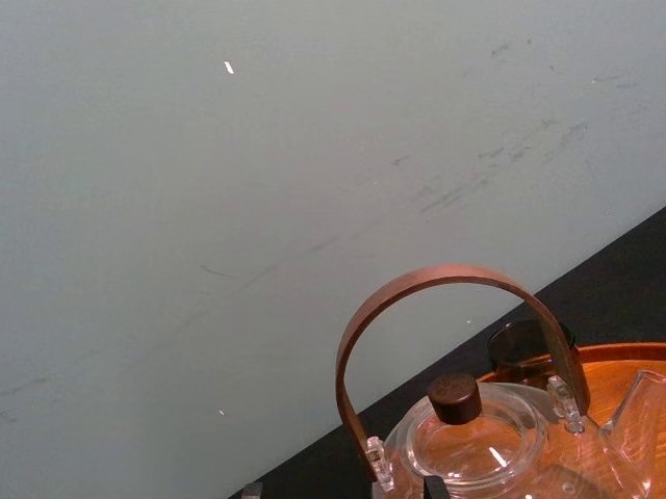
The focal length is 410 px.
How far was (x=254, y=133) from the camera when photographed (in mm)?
380

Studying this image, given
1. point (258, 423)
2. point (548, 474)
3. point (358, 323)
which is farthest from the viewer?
point (258, 423)

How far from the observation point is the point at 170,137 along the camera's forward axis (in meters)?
0.364

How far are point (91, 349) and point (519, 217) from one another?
0.467 m

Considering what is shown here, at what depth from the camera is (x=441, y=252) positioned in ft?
1.491

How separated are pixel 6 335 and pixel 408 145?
0.420 metres

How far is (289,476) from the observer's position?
17.43 inches

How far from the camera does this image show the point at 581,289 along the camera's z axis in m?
0.436

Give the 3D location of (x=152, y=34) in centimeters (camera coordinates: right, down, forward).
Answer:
(-15.4, -18.0, 34.2)

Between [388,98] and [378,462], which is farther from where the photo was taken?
[388,98]

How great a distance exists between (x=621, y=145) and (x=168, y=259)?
1.690 feet

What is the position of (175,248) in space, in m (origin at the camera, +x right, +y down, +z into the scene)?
(-0.152, -0.001, 0.388)

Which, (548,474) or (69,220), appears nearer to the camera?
(548,474)

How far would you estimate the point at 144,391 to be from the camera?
415 mm

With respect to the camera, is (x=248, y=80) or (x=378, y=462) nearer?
(x=378, y=462)

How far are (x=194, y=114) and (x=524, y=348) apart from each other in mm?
343

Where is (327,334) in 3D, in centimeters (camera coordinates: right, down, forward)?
(-1.0, 9.1, 44.5)

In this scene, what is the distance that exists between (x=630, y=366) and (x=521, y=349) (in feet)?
0.236

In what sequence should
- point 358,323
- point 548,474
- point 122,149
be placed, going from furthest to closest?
1. point 122,149
2. point 358,323
3. point 548,474

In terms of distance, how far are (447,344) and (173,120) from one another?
14.54 inches

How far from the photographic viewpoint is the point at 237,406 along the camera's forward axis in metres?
0.443

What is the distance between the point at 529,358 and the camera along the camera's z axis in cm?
32.6

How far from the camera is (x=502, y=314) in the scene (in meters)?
0.479
